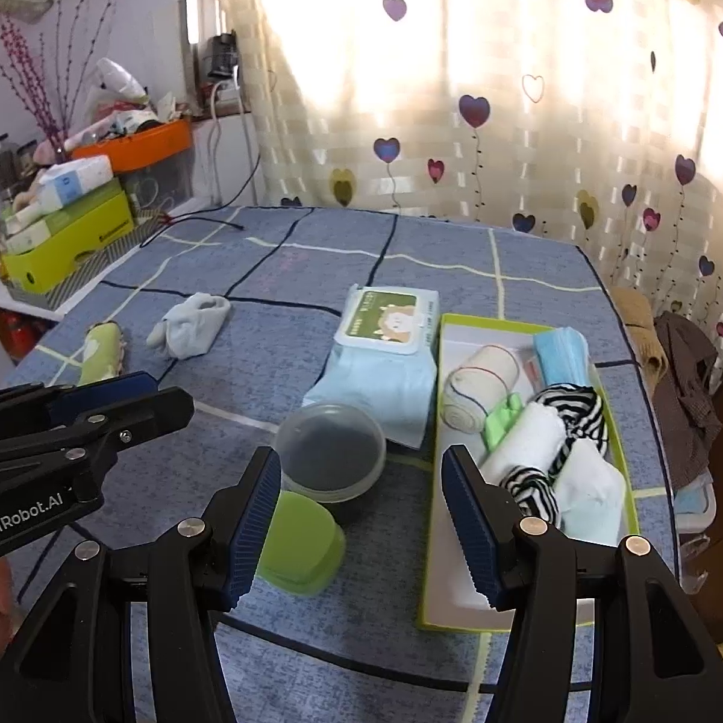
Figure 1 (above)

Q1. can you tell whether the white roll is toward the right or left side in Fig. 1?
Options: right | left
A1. right

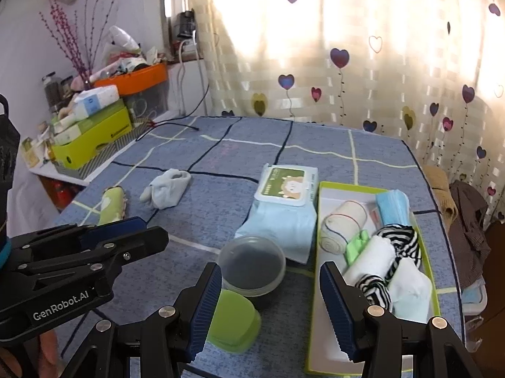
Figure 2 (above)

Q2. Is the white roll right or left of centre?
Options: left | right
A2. right

